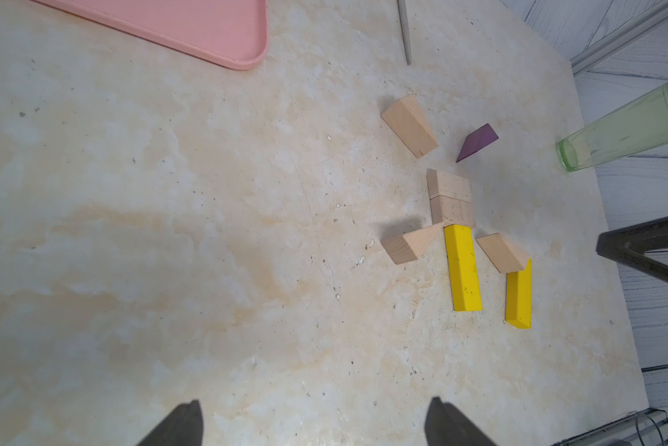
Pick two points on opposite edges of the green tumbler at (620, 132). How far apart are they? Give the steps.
True size: about 7.1 cm
Opposite edges: (610, 112), (631, 154)
Size in pixels = sqrt((631 - 610)^2 + (154 - 112)^2) = 47 px
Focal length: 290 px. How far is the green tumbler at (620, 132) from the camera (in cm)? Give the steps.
Distance from the camera = focal length * true size / size in pixels = 290 * 7.1 / 47 = 43.8 cm
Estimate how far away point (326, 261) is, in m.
0.245
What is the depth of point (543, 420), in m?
0.350
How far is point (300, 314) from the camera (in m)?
0.225
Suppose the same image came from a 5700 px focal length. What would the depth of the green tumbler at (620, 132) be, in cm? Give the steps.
Distance from the camera = focal length * true size / size in pixels = 5700 * 7.1 / 47 = 861.1 cm
